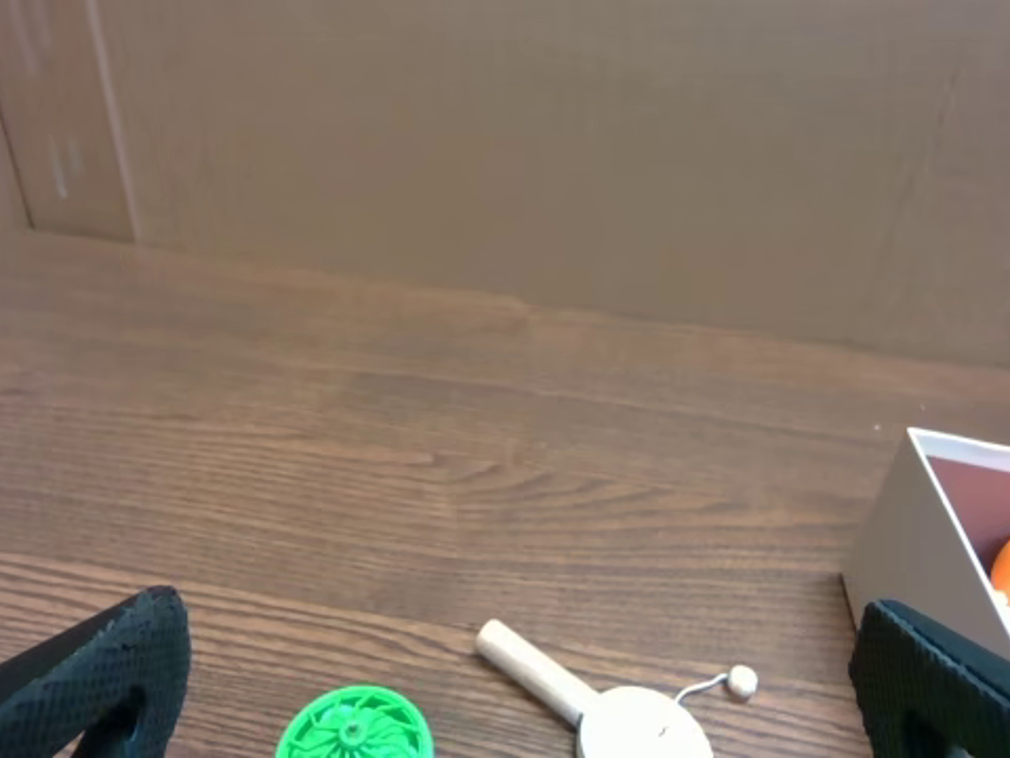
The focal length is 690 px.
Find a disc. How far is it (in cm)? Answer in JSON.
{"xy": [638, 725], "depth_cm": 25.7}
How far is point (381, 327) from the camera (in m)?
0.546
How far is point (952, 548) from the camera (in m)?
0.251
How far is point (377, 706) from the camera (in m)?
0.241
